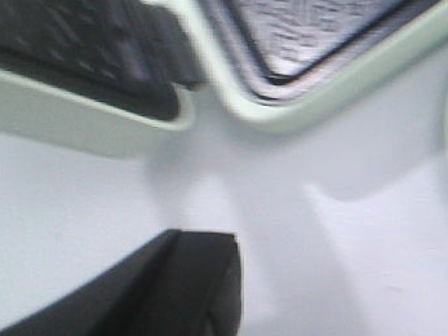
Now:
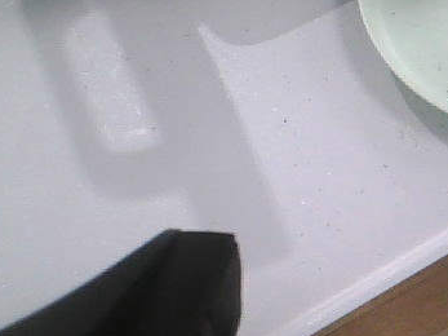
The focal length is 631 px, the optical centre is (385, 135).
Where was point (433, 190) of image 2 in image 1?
out of view
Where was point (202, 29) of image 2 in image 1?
[309, 188]
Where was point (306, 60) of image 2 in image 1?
[410, 217]
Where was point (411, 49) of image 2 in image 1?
out of view
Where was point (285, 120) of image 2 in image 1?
[394, 285]
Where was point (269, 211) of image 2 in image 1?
out of view
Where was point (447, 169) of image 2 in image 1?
out of view
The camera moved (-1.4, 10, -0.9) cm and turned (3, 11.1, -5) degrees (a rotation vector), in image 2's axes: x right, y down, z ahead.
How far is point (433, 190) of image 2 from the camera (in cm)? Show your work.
In image 1: out of view, so can't triangulate
Estimated depth ≈ 31.1 cm
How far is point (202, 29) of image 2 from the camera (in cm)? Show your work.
In image 1: (309, 188)
Lens distortion: small
Corrected for the turn = (309, 188) rotated by (-3, -11.1, 5) degrees = (174, 212)
Parallax in y = 212 - 29 = 183 px
Pixels from centre = 212 - 135 = 77 px
Depth = (focal length · move down - pixels from centre · move ahead) / parallax = (631 · 10 - 77 · (-0.9)) / 183 = (6310 - (-69.3)) / 183 = 6379.3 / 183 = 34.9 cm
